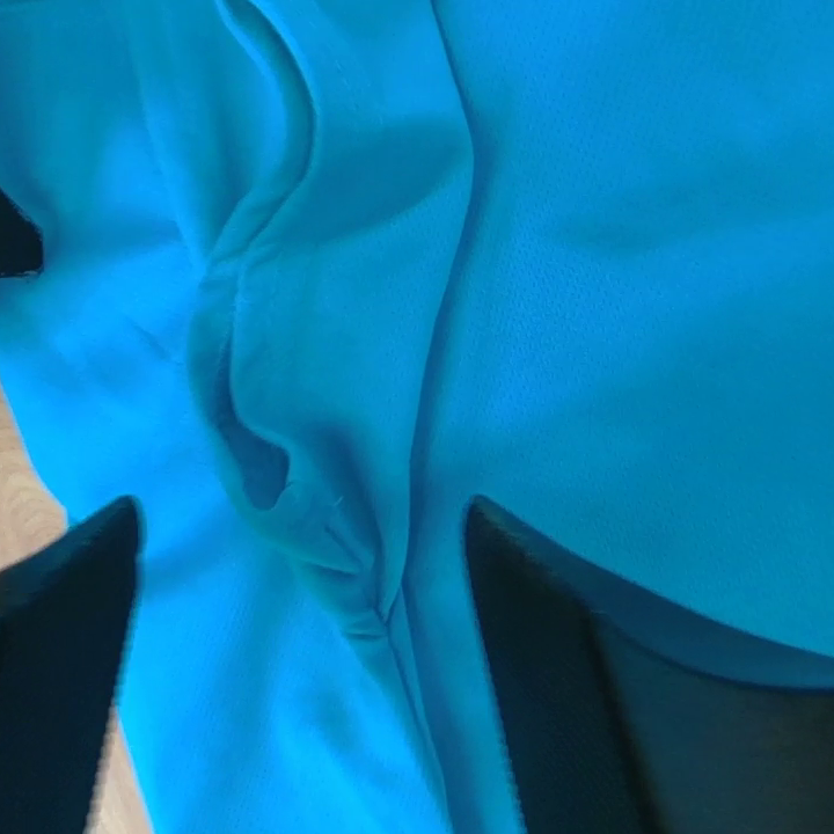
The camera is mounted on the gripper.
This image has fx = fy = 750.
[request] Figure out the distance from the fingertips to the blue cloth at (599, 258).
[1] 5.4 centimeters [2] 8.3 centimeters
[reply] [2]
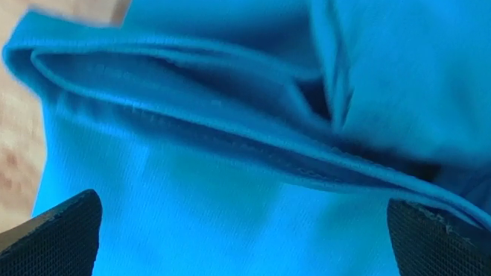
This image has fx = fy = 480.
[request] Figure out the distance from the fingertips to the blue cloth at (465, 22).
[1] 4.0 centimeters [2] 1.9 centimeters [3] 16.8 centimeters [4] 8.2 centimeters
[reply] [4]
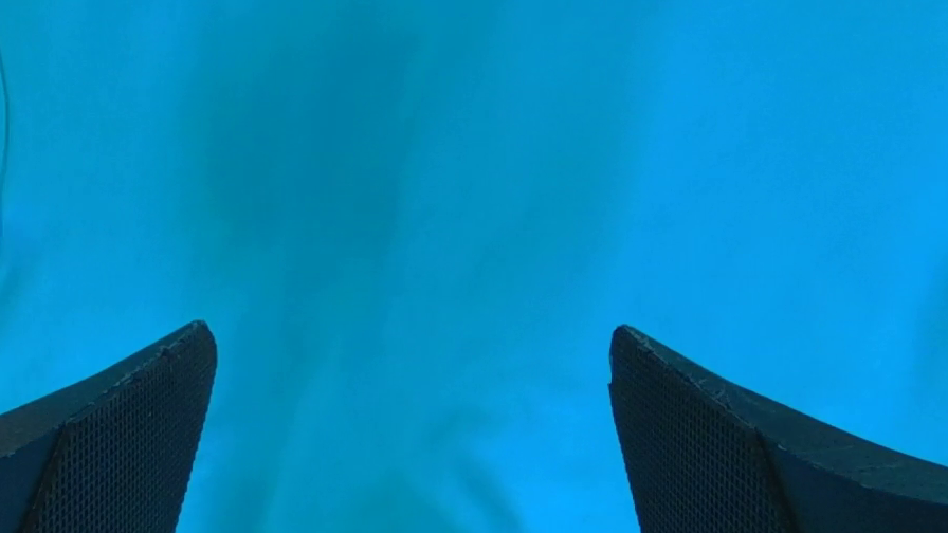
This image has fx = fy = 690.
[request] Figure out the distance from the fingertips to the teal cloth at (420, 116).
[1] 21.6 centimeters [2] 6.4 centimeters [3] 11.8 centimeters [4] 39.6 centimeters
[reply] [3]
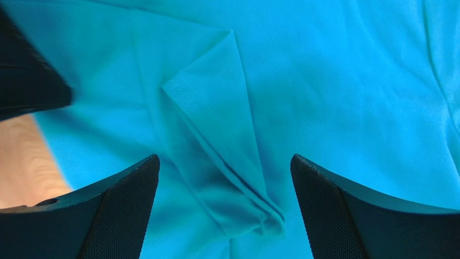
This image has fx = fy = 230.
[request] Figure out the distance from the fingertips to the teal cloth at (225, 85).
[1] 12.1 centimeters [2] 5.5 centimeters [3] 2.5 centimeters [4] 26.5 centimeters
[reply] [2]
